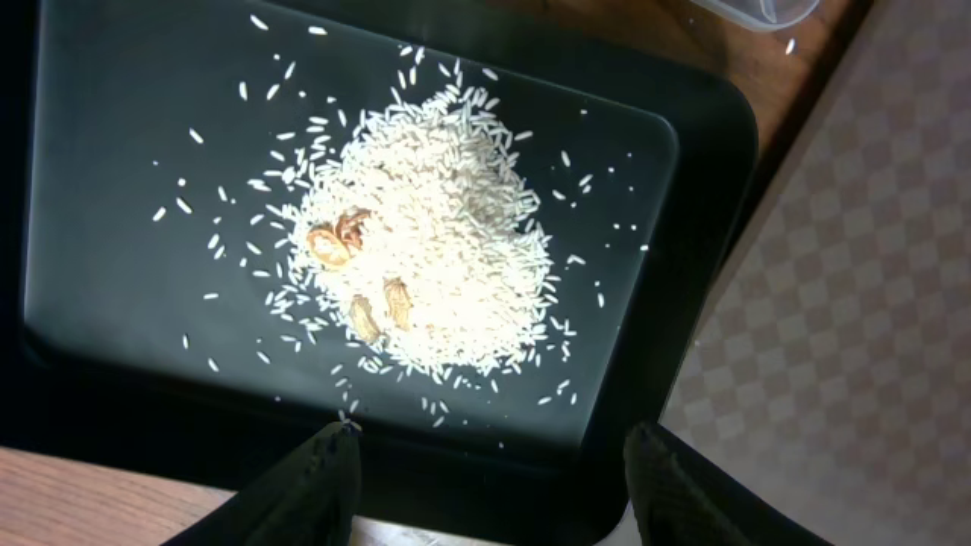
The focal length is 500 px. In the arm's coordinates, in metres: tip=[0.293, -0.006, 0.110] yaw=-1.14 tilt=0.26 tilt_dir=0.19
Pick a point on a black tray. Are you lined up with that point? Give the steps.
Black tray: pixel (119, 401)
Spot straight below the gripper: (470, 302)
Gap right in the image: about -0.148 m
Gap up in the image: about -0.044 m
Image right, in the arm's axes = (cos(yaw), sin(yaw)) = (cos(-1.14), sin(-1.14)) = (0.418, -0.909)
Image up, in the arm's axes = (-sin(yaw), cos(yaw)) = (0.909, 0.418)
Move = gap right * image right + gap up * image up = -0.148 * (0.418, -0.909) + (-0.044) * (0.909, 0.418) = (-0.102, 0.116) m
Target = tip + move = (0.293, -0.006) + (-0.102, 0.116) = (0.191, 0.110) m
Length of the move = sqrt((-0.102)^2 + 0.116^2) = 0.154 m
Lined up (within 0.02 m)? 0.154 >= 0.02, so no
